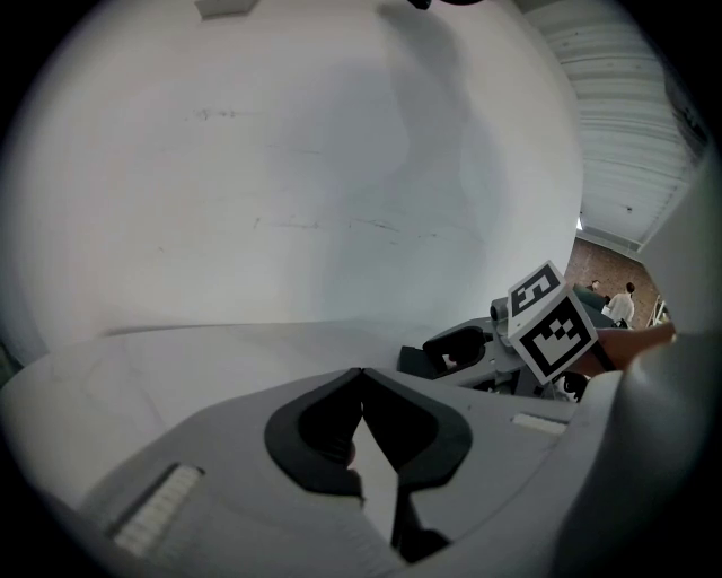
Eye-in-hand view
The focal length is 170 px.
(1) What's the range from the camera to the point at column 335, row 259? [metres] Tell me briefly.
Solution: That's 0.261 m.
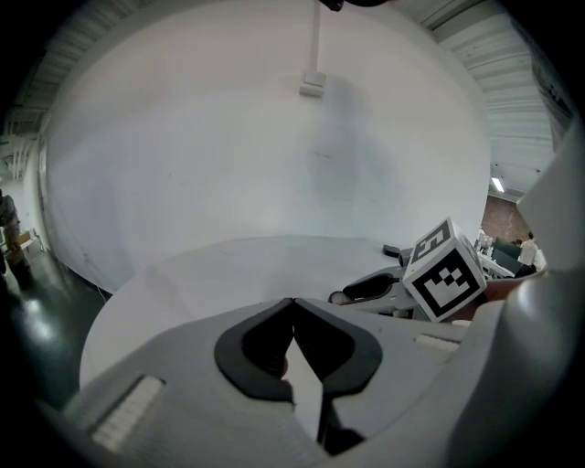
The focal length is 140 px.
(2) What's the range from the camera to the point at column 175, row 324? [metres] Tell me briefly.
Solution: That's 0.148 m.
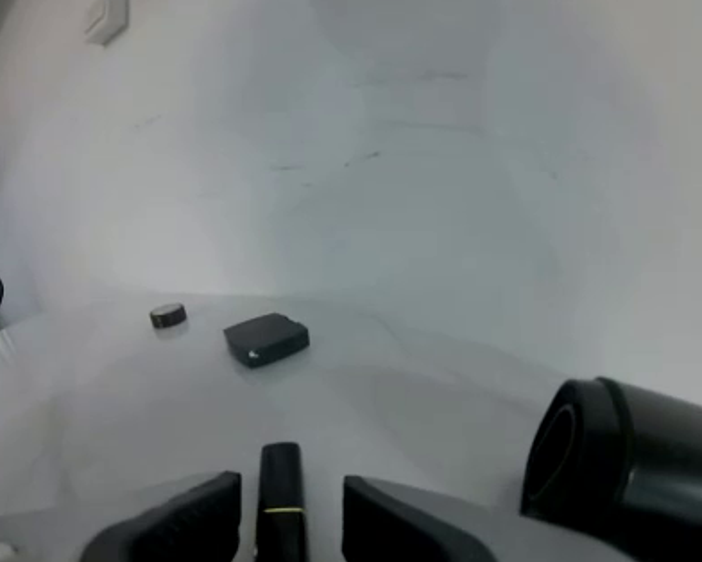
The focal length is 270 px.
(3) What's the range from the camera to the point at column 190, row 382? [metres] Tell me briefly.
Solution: That's 0.193 m.
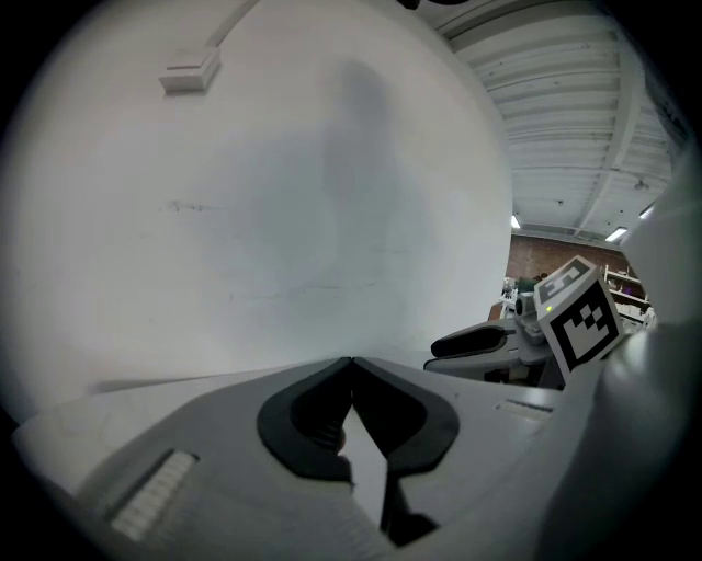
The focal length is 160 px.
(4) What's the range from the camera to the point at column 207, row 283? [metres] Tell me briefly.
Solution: That's 0.224 m.
